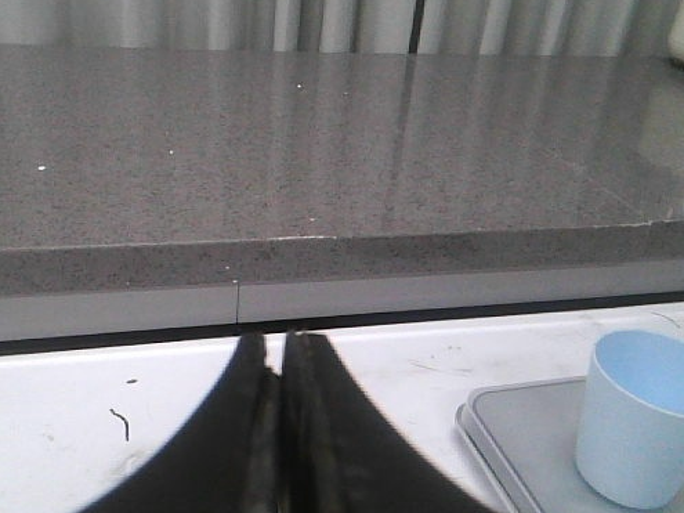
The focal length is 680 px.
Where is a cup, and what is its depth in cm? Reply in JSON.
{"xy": [643, 452], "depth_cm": 37.3}
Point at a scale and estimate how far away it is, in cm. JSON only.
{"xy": [521, 427], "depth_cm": 45.3}
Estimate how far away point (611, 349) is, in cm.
40.4
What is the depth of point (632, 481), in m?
0.387
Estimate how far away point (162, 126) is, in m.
0.765
